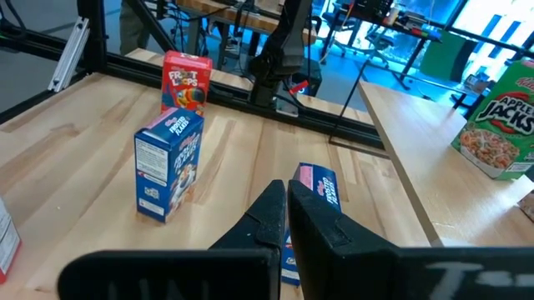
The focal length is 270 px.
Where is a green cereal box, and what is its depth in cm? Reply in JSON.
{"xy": [494, 141], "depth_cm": 32.9}
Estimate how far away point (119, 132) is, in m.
0.439
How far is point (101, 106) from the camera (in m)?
0.484
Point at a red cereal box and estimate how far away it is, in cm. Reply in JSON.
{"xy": [186, 67], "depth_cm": 43.0}
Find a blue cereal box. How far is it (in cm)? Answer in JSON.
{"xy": [168, 140], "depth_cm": 26.3}
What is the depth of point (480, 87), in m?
3.601
